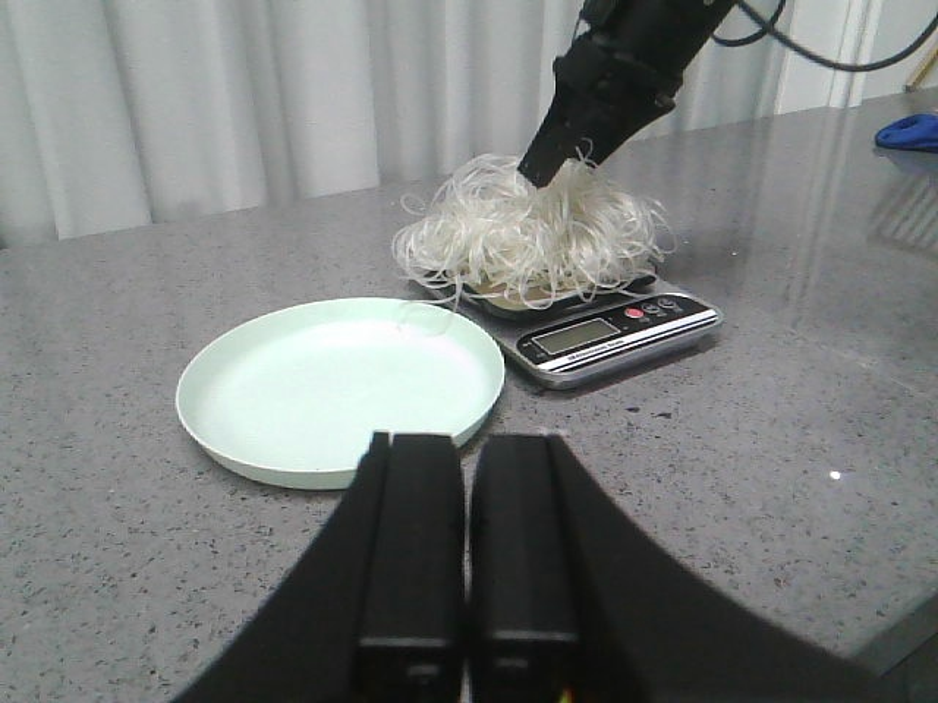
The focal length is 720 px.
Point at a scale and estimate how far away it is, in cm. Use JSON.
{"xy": [581, 343], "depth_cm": 43.8}
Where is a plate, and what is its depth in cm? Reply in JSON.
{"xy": [285, 399], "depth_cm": 41.9}
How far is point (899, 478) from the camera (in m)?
0.357
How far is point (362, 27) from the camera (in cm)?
73.2
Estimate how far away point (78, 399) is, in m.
0.431
